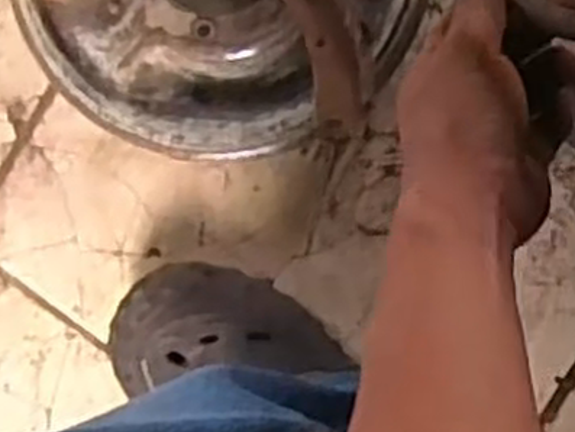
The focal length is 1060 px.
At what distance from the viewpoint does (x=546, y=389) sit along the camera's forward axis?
65.3 cm

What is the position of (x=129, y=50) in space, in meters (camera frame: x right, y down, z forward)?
(-0.099, -0.107, 0.704)

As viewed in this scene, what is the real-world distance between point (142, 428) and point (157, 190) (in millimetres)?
319

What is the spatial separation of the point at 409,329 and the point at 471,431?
4.2 centimetres

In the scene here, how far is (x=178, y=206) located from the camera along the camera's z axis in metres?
0.737

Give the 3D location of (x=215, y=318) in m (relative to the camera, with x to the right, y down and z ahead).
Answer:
(-0.042, 0.061, 0.661)

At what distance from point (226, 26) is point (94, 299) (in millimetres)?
210

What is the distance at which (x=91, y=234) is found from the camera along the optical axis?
29.95 inches

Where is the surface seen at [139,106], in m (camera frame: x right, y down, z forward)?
(-0.092, -0.071, 0.700)

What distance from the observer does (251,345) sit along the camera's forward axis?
65.5 cm

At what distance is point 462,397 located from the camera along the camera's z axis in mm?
353

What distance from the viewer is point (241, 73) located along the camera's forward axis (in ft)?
2.299

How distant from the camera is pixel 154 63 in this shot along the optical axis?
70.2 centimetres

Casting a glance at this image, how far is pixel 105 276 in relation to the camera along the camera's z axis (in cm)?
75.5

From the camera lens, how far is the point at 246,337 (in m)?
0.658

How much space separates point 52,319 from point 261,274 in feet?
0.510
